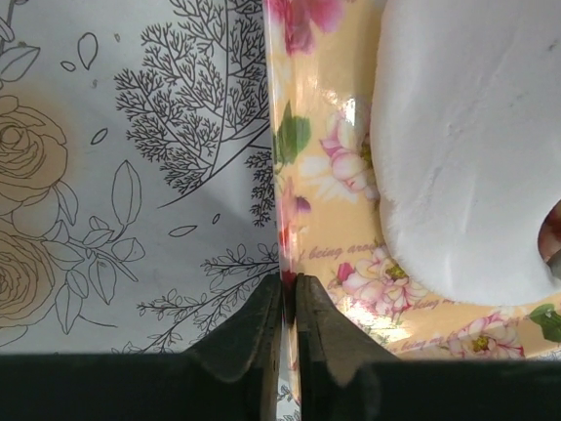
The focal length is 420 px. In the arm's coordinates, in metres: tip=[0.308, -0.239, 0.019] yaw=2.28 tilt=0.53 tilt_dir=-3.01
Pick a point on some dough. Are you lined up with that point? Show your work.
Dough: at (539, 83)
Going straight down, the gripper lands at: (287, 275)
Gap right in the picture ≈ 0.076 m
Gap up in the picture ≈ 0.067 m
Picture right, in the arm's axes = (cos(yaw), sin(yaw)) = (cos(2.28), sin(2.28)) = (-0.651, 0.759)
Picture up, in the arm's axes = (-sin(yaw), cos(yaw)) = (-0.759, -0.651)
Move = gap right × picture right + gap up × picture up = 0.076 × (-0.651, 0.759) + 0.067 × (-0.759, -0.651) = (-0.100, 0.014) m
Target = tip + move = (0.308, -0.239) + (-0.100, 0.014) = (0.208, -0.225) m
Distance to move = √((-0.100)² + 0.014²) = 0.101 m
Lined up (within 0.02 m)? 0.101 ≥ 0.02, so no
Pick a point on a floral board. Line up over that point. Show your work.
Floral board: at (323, 24)
Going straight down, the gripper lands at: (287, 275)
Gap right in the picture ≈ 0.009 m
Gap up in the picture ≈ 0.083 m
Picture right, in the arm's axes = (cos(yaw), sin(yaw)) = (cos(2.28), sin(2.28)) = (-0.651, 0.759)
Picture up, in the arm's axes = (-sin(yaw), cos(yaw)) = (-0.759, -0.651)
Move = gap right × picture right + gap up × picture up = 0.009 × (-0.651, 0.759) + 0.083 × (-0.759, -0.651) = (-0.069, -0.047) m
Target = tip + move = (0.308, -0.239) + (-0.069, -0.047) = (0.239, -0.286) m
Distance to move = √((-0.069)² + (-0.047)²) = 0.083 m
Lined up before the move (within 0.02 m)? 0.083 ≥ 0.02, so no
